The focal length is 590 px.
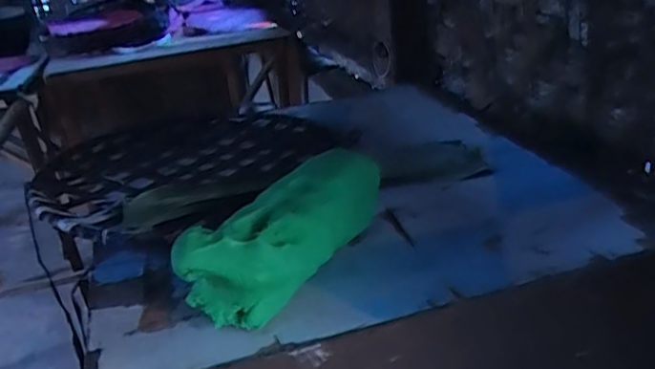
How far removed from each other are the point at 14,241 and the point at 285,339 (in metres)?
2.56

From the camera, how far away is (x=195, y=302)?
1.497 ft

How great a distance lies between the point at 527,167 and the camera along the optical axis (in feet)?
2.24

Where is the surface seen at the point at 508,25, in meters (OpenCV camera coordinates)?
(0.309, -0.272, 1.015)

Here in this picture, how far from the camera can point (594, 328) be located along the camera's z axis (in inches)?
21.06

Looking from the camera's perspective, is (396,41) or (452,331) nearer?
(452,331)

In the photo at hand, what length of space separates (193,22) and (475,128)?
5.078ft

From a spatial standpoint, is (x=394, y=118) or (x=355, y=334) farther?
(x=394, y=118)

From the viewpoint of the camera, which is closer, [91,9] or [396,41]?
[396,41]

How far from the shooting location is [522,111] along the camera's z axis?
1070mm

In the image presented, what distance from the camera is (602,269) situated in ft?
1.68

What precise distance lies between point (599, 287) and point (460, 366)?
0.460ft

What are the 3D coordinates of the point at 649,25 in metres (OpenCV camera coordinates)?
(0.398, -0.196, 0.732)

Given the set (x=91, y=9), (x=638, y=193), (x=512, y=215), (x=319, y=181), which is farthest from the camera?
(x=91, y=9)

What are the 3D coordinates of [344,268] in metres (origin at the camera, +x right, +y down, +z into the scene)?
(0.015, 0.075, 0.531)

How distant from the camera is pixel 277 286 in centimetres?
45.6

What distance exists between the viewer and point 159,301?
512 millimetres

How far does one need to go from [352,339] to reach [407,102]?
0.55 metres

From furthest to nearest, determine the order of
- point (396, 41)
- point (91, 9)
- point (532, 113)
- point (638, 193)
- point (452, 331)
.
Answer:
point (91, 9) > point (396, 41) > point (532, 113) > point (638, 193) > point (452, 331)

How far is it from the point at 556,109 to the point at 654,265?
0.50 m

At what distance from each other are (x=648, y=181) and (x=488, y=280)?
440 millimetres

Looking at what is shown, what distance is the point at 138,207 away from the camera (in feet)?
2.11

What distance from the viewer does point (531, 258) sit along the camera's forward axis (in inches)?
20.76
